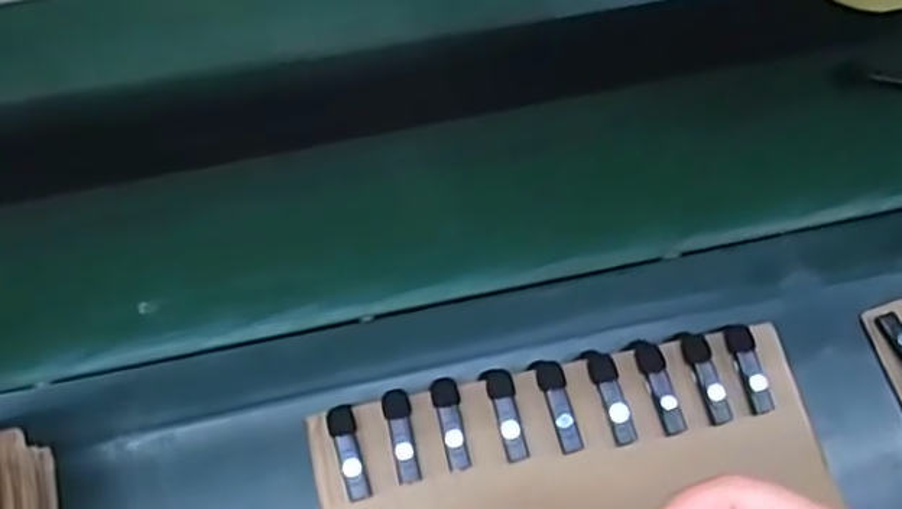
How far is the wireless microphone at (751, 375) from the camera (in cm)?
61.3
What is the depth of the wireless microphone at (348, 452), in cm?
58.6
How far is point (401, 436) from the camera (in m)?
0.59
